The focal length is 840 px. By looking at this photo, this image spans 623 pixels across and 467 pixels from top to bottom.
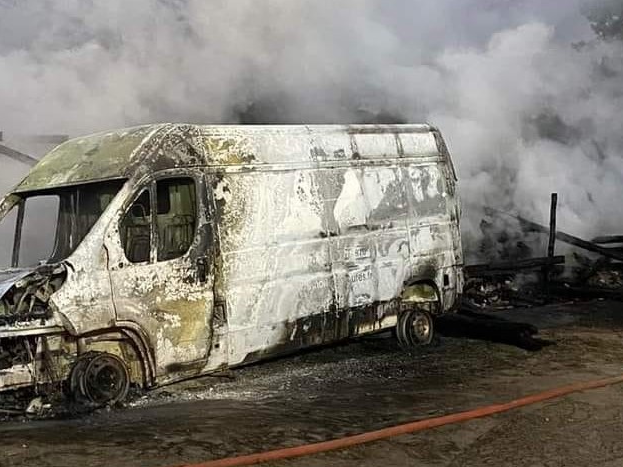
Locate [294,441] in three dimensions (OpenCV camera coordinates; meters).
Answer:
(-0.11, 1.43, 5.78)

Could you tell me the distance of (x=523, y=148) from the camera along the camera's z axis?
1497 centimetres

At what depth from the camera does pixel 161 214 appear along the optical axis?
7.30 meters

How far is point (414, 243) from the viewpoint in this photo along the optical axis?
9122 millimetres

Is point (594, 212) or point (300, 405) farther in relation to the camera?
point (594, 212)

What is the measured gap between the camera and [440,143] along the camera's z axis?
9825mm

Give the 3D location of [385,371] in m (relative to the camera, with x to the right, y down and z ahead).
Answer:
(0.73, 1.36, 8.23)

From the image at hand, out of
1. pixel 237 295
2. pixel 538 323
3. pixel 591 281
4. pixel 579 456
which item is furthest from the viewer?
pixel 591 281

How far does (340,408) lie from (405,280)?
2.58 metres

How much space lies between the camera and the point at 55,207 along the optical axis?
7.89m

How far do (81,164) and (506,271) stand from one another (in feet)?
23.5

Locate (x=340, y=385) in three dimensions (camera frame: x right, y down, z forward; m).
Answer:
(0.27, 1.39, 7.69)

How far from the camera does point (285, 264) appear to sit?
7.86 metres

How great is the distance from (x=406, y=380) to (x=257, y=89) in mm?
7772

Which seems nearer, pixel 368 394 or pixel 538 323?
pixel 368 394

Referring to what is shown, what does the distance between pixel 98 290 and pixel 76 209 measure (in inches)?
46.7

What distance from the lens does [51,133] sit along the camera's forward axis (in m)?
13.1

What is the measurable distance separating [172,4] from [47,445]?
9.58 meters

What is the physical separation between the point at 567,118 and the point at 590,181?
130cm

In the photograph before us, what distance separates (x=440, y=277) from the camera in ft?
31.0

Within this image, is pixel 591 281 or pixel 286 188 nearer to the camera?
pixel 286 188

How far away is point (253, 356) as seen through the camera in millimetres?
7680

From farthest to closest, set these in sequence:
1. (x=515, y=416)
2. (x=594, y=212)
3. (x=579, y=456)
(x=594, y=212) > (x=515, y=416) > (x=579, y=456)
